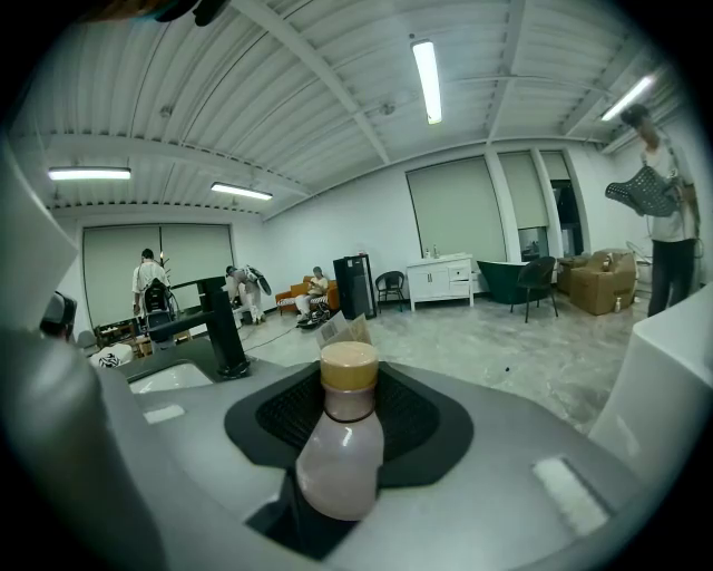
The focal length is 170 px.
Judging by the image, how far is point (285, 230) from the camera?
4067 mm

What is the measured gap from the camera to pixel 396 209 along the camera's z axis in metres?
2.948

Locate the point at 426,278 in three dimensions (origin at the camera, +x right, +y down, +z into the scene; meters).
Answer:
(1.053, -0.075, 2.433)

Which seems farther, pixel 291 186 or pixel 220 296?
pixel 291 186

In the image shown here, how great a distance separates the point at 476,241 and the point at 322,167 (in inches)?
121.55

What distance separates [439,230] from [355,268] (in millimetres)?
1660

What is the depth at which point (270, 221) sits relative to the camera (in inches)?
167.93

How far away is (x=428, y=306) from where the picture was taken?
2.664 m

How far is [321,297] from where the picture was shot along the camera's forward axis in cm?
329.7

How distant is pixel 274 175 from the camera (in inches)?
102.02

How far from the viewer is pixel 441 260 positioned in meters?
2.291

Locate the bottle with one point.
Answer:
(341, 475)

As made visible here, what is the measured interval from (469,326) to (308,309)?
2.761 m

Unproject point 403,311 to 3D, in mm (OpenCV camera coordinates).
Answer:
(768, 462, 2648)

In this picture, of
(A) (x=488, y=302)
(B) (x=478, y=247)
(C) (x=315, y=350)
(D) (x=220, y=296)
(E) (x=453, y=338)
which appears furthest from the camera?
(B) (x=478, y=247)

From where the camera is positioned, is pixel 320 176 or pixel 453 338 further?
pixel 320 176

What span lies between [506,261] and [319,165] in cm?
376.3

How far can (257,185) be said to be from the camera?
9.140ft
